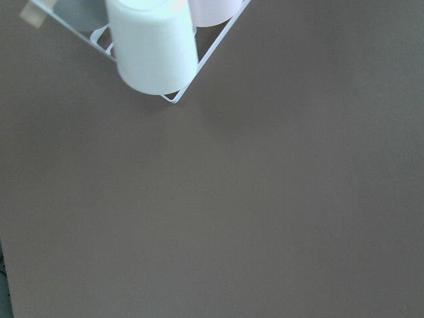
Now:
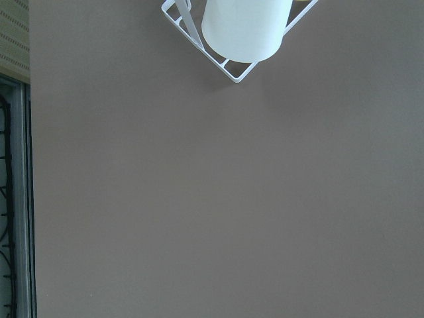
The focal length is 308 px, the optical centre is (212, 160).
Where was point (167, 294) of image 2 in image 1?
out of view
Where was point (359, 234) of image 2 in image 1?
[258, 257]
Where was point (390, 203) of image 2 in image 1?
[280, 224]
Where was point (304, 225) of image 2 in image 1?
[208, 259]
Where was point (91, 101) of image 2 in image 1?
out of view
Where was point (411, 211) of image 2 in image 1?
[299, 228]
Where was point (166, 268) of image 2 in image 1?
out of view
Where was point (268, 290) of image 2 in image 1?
out of view
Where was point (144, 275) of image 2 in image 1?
out of view
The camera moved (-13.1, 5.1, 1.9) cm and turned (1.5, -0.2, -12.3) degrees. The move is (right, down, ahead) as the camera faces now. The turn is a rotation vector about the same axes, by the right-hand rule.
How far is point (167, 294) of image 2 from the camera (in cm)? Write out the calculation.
In image 1: out of view, so can't triangulate
Depth ≈ 36.0 cm
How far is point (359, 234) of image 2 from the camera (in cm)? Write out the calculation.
In image 1: (258, 257)
Lens distortion: small
Corrected for the turn = (258, 257) rotated by (-1.5, 0.2, 12.3) degrees = (237, 274)
Shift in x = 237 - 359 = -122 px
Pixels from centre = 237 - 212 = 25 px
Depth = (focal length * move right - pixels from centre * move ahead) / shift = (308 * (-13.1) - 25 * 1.9) / (-122) = (-4034.8 - 47.5) / (-122) = -4082.3 / (-122) = 33.5 cm
